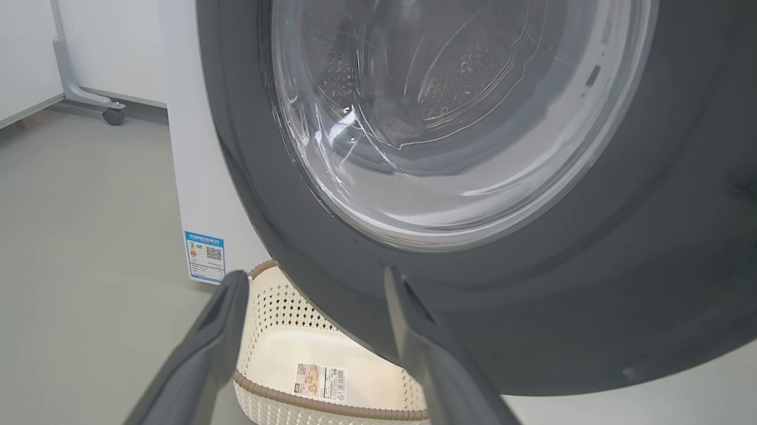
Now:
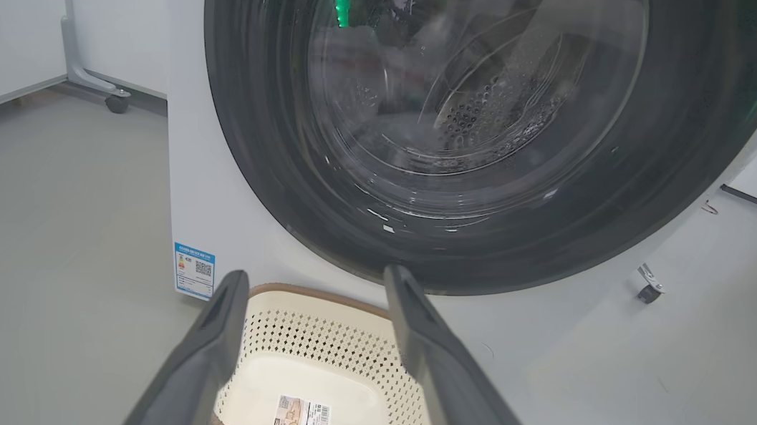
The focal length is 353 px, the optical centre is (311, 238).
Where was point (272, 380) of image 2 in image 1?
[288, 350]
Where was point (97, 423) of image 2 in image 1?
[133, 399]
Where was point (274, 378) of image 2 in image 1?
[290, 348]
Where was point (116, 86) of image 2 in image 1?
[111, 100]
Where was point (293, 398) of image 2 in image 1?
[310, 364]
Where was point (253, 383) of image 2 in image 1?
[271, 354]
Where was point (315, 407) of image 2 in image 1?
[331, 371]
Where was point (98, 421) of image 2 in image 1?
[133, 396]
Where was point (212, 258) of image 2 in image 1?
[221, 242]
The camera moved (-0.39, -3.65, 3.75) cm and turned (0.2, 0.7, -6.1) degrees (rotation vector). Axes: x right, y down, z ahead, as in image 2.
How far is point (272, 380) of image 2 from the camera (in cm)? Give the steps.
Same point in image 1: (288, 350)
Lens distortion: small
With the camera's turn undone = (288, 350) rotated by (-0.2, -0.7, 6.1) degrees = (272, 348)
Disparity in y = 348 - 380 = -32 px
Pixels from centre = 348 - 238 = 110 px
Depth = (focal length × move down - pixels from centre × move ahead) / disparity = (353 × (-3.65) - 110 × 3.75) / (-32) = (-1288.45 - 412.5) / (-32) = -1700.95 / (-32) = 53.2 cm
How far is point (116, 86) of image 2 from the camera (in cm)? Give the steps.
Same point in image 1: (111, 100)
Lens distortion: small
With the camera's turn undone = (111, 100) rotated by (-0.2, -0.7, 6.1) degrees = (121, 80)
Disparity in y = 80 - 86 = -6 px, too small to triangulate
Estimated depth ≈ 99.5 cm
